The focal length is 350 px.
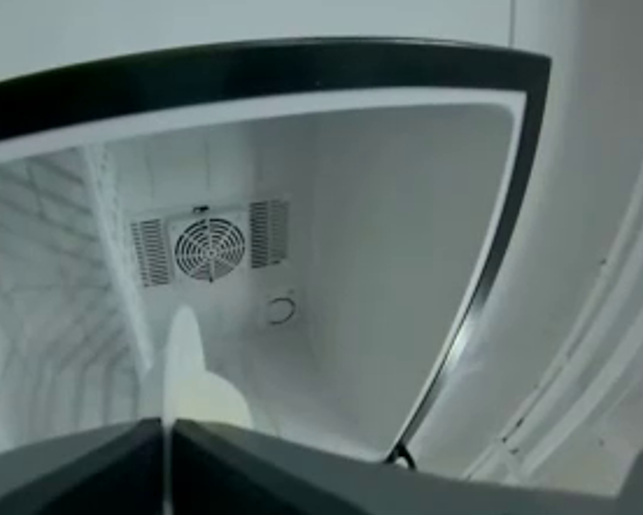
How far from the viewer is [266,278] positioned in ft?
1.428

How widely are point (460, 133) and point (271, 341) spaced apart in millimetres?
356

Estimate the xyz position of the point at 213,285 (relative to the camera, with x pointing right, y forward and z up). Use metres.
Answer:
(-0.125, 0.403, -0.034)

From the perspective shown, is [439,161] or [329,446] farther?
[329,446]

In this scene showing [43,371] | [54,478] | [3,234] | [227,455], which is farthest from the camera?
[43,371]

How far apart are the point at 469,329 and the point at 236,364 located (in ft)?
0.937

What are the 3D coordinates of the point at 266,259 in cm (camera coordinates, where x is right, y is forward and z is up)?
(-6.3, 42.0, -0.3)

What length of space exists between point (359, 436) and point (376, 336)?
11.9 cm

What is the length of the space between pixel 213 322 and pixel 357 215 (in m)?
0.224

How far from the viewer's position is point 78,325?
0.343m

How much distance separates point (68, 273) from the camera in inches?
12.13

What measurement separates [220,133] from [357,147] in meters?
0.129

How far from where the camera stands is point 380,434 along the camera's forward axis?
38.5 cm

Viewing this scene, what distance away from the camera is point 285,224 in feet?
1.336

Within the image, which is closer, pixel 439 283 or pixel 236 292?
pixel 439 283

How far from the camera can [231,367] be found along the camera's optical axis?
17.36 inches

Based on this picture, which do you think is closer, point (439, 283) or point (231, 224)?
point (439, 283)

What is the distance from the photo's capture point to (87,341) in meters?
0.361

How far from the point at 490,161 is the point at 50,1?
607 mm

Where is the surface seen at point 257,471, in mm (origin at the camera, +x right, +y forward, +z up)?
(-11, 75, -50)

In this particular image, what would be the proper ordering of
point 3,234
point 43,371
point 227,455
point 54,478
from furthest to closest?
point 43,371, point 3,234, point 227,455, point 54,478

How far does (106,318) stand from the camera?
358mm

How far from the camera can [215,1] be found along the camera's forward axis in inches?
19.41
